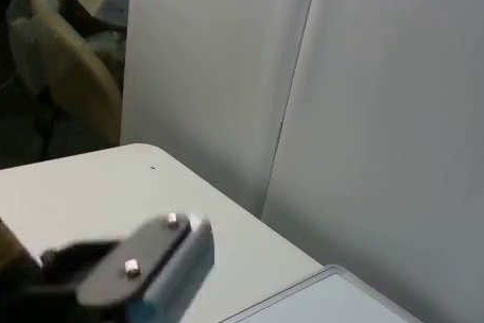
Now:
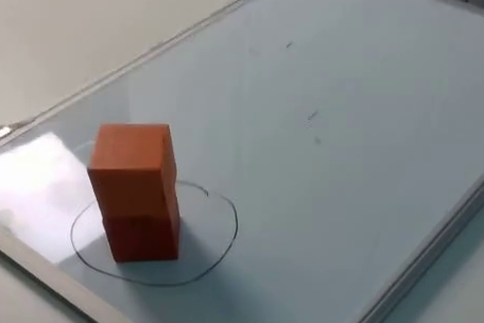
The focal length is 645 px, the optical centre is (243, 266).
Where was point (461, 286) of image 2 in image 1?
out of view
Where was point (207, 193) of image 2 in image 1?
out of view
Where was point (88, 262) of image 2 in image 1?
out of view
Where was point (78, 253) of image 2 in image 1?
out of view
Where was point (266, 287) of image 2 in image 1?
out of view
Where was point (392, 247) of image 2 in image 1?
out of view
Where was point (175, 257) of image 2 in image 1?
out of view
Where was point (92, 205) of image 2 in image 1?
out of view
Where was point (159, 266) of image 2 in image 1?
out of view
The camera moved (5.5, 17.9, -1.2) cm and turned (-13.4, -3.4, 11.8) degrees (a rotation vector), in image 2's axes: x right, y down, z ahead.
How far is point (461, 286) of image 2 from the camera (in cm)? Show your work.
Match in image 1: out of view, so can't triangulate
Depth ≈ 49.6 cm
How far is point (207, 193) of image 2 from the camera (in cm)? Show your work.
Match in image 1: out of view, so can't triangulate
Depth ≈ 55.9 cm
